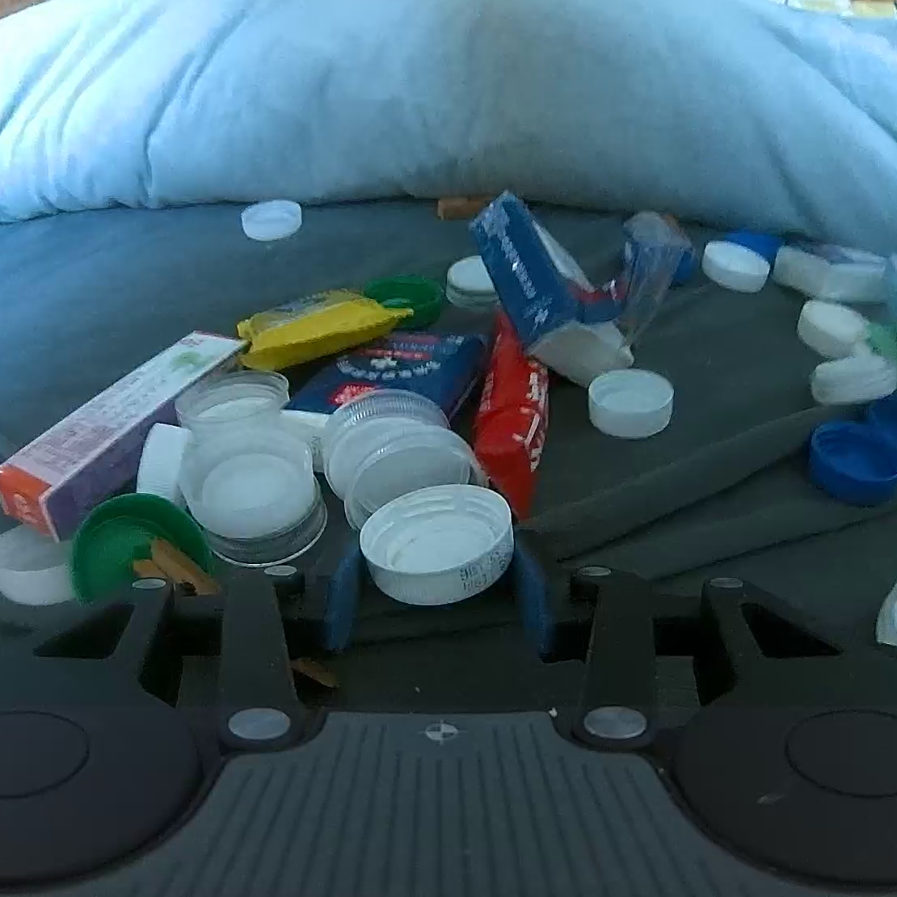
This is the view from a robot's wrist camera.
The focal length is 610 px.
Question: Which fits the blank to make this true, farther from or closer to: 'the white screw cap near column 438, row 544 is ___ the camera than the yellow packet near column 315, row 326'?
Answer: Closer to.

Question: To centre the long purple box near column 113, row 427 in view, should the wrist camera pan right or left?
Answer: Left.

Question: Is the yellow packet near column 315, row 326 the wrong answer to 'which is more to the left in this image, the yellow packet near column 315, row 326 or the red packet near column 511, row 413?'
Answer: No.

Question: Should I tell a person facing the camera to turn to their left from the green cap near column 136, row 545 to find the yellow packet near column 315, row 326?
Answer: Yes.

Question: After a horizontal flip of the picture, would the green cap near column 136, row 545 sit further to the left or right than the white screw cap near column 438, row 544?
Answer: Right.

